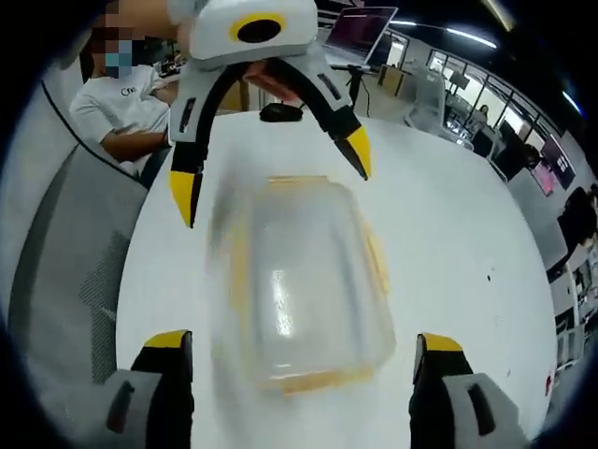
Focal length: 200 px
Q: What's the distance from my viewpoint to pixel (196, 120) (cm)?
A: Roughly 11 cm from the viewpoint.
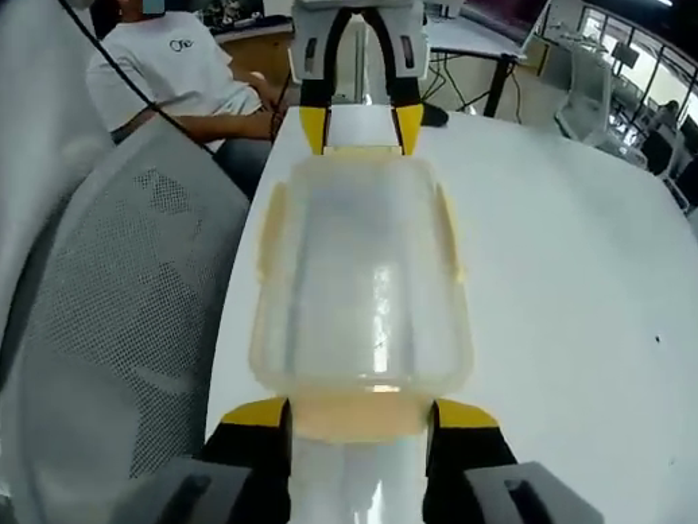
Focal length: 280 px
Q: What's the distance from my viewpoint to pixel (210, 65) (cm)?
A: Roughly 65 cm from the viewpoint.
